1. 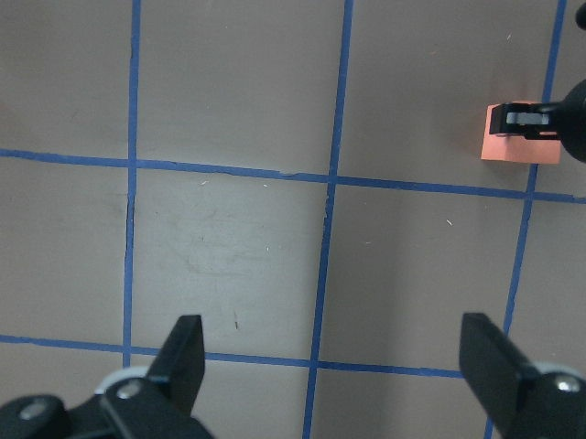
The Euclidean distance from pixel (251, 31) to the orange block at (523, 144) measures 12.7 inches.
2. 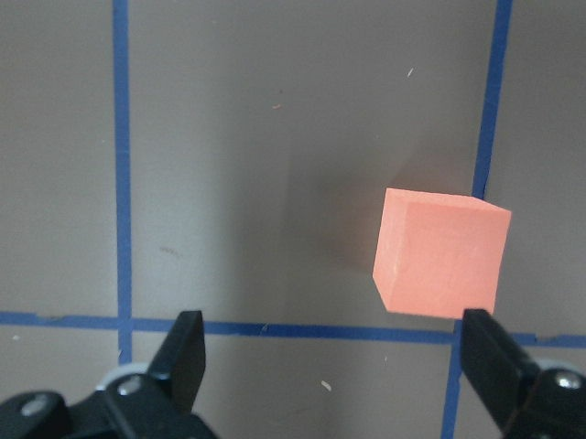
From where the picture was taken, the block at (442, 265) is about 9.3 inches away.
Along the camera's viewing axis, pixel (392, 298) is 9.4 inches out.
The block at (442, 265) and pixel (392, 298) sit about 1.3 inches from each other.
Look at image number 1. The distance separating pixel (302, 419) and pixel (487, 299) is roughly 11.2 inches.
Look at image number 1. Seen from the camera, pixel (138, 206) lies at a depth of 20.4 inches.
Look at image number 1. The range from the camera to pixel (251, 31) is 19.2 inches.
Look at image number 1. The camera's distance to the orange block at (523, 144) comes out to 17.7 inches.
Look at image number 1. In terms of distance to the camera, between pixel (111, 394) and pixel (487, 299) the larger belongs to pixel (487, 299).
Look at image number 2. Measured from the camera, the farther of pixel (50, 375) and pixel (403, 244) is pixel (50, 375).
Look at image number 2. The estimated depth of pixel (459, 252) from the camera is 9.2 inches.
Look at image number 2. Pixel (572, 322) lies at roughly 12.1 inches from the camera.
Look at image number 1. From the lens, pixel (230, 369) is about 21.7 inches away.
